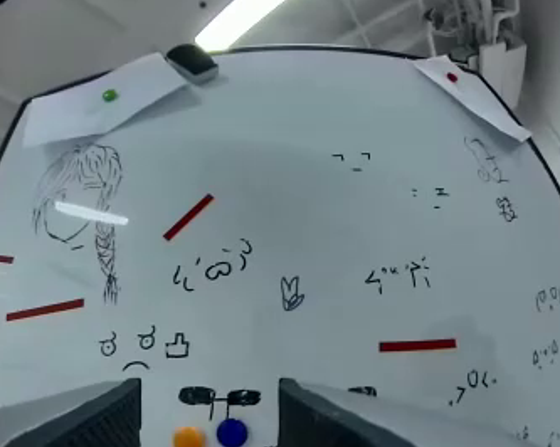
please estimate depth for pixel (143,189)
A rough figure will do. Don't use digits.
thirty-one centimetres
Estimate the true distance between the blue magnet near (229,436) and pixel (274,231). A rough figure will do. Don't use digits.
twenty-two centimetres
Where in the image can you see an orange magnet?
(190,441)
